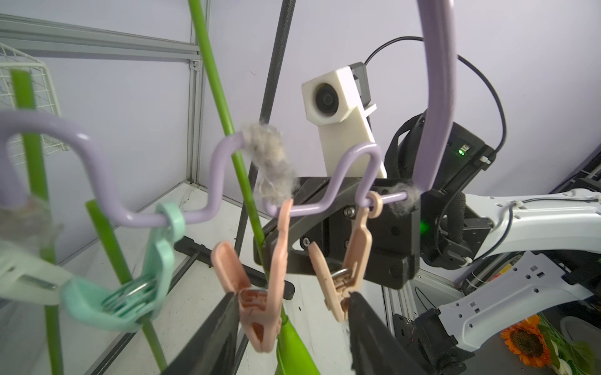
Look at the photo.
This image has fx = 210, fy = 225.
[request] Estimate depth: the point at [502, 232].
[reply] 24.0 cm
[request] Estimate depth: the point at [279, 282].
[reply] 8.8 cm
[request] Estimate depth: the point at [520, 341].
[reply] 56.3 cm
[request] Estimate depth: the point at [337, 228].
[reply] 14.9 cm
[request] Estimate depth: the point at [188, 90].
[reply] 62.6 cm
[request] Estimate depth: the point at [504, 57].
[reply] 45.3 cm
